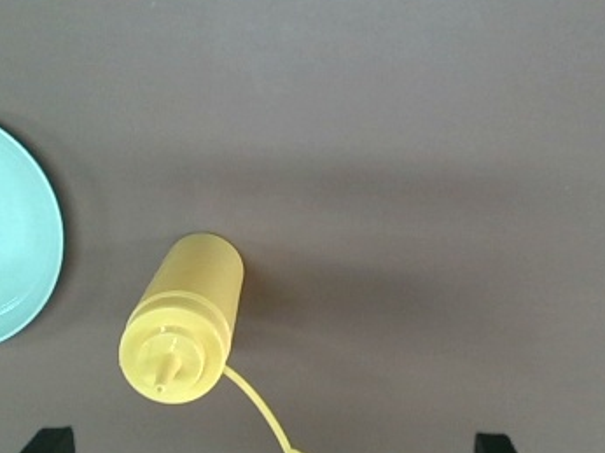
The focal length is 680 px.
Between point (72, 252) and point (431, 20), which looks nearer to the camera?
point (431, 20)

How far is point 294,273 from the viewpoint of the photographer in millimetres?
557

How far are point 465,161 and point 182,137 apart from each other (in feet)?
0.734

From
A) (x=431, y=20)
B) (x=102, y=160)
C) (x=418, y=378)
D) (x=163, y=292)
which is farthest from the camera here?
(x=418, y=378)

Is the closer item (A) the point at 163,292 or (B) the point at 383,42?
(A) the point at 163,292

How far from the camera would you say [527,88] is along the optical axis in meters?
0.516

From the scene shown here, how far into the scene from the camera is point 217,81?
0.521 metres

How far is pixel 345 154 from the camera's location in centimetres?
53.1

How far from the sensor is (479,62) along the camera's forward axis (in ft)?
1.679

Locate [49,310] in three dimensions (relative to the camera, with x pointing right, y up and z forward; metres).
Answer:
(-0.209, -0.069, 0.571)

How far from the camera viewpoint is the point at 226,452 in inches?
23.61

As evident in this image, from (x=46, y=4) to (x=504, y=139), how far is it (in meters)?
0.367

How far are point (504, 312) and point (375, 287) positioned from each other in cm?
11.1

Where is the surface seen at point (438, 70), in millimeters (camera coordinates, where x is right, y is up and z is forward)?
(104, 120, 514)

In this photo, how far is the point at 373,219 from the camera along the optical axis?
54.4 centimetres

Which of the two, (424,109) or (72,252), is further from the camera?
(72,252)

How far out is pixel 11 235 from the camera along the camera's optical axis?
549 millimetres

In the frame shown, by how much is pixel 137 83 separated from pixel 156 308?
8.43 inches

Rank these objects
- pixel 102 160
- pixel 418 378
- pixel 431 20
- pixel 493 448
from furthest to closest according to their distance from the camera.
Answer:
pixel 418 378
pixel 102 160
pixel 431 20
pixel 493 448

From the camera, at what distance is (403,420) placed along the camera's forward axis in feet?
1.929

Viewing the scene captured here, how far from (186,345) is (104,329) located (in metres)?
0.213

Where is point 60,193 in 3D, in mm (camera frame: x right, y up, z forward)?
(-193, 27, 546)

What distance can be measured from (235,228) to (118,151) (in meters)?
0.110
